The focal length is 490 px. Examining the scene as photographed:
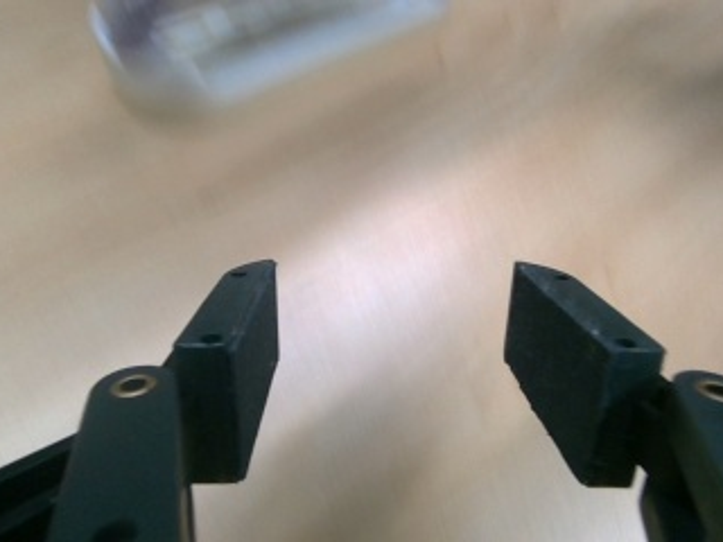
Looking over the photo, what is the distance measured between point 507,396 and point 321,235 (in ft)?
0.24

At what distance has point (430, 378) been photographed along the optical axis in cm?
13.4

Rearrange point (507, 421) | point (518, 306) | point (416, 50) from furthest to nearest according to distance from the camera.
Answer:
point (416, 50)
point (507, 421)
point (518, 306)

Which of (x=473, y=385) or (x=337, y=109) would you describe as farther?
(x=337, y=109)

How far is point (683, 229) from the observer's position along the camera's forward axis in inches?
6.90

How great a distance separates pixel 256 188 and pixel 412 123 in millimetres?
69

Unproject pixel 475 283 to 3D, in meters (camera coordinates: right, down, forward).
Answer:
(0.035, 0.004, 0.154)

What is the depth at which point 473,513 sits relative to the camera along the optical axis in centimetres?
11.6

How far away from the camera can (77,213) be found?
0.16 metres

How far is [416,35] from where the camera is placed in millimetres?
232

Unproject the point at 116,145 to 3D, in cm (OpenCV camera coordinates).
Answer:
(-8.9, -4.5, 17.4)

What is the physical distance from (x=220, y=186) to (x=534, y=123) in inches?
5.03

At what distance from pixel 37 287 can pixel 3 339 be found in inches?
0.68

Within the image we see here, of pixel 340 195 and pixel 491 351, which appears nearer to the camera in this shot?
pixel 491 351

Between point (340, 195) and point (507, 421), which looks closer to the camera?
point (507, 421)

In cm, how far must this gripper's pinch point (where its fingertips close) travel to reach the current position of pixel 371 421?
3.4

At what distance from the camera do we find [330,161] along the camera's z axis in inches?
7.05

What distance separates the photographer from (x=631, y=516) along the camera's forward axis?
0.325 feet

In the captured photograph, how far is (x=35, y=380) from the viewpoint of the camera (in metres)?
0.12

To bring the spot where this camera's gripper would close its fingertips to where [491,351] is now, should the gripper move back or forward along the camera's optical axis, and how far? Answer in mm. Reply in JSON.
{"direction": "forward", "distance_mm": 27}

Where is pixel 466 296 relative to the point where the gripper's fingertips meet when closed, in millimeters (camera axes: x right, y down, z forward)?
(26, 0, 37)

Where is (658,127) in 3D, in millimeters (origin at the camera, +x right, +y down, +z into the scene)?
(124, -60, 208)

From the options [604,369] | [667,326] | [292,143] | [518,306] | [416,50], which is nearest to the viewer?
[604,369]

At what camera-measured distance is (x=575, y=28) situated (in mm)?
248

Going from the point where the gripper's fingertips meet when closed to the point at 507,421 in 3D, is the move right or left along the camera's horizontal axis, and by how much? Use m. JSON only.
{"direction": "right", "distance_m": 0.032}

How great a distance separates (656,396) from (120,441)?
0.235 feet

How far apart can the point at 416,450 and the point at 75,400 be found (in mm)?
87
